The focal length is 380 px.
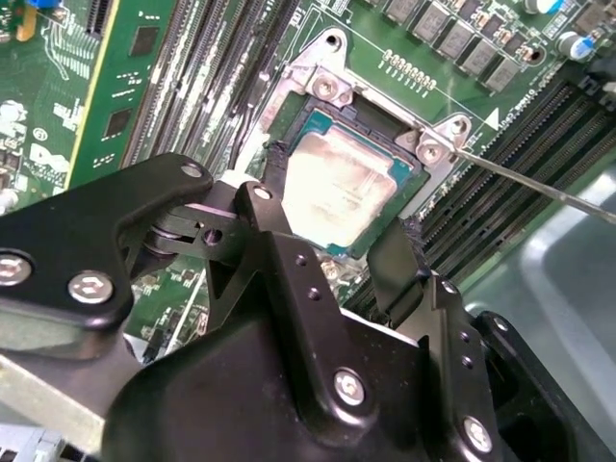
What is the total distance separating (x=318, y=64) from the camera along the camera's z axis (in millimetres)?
129

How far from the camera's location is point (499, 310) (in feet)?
0.558

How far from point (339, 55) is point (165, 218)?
0.263ft

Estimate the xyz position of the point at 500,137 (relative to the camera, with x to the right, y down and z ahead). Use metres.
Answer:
(0.074, -0.035, 0.145)

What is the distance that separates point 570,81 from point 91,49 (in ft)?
0.543

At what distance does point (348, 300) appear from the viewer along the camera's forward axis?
0.640 feet

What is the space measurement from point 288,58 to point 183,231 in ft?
0.235

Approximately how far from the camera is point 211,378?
59 mm

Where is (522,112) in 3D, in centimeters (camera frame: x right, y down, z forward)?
(7.9, -4.3, 13.9)

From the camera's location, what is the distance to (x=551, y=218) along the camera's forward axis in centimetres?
16.4

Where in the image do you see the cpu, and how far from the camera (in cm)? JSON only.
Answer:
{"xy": [337, 177], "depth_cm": 14.8}

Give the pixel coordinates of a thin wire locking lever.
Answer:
(537,186)

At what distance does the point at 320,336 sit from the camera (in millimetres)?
69

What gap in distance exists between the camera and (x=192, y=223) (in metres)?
0.098

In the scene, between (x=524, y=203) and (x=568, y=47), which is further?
(x=524, y=203)

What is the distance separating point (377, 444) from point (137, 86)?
12.5cm

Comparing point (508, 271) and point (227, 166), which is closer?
point (227, 166)

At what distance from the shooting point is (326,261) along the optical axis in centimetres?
17.6

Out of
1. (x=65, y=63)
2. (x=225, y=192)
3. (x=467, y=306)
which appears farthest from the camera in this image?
(x=467, y=306)
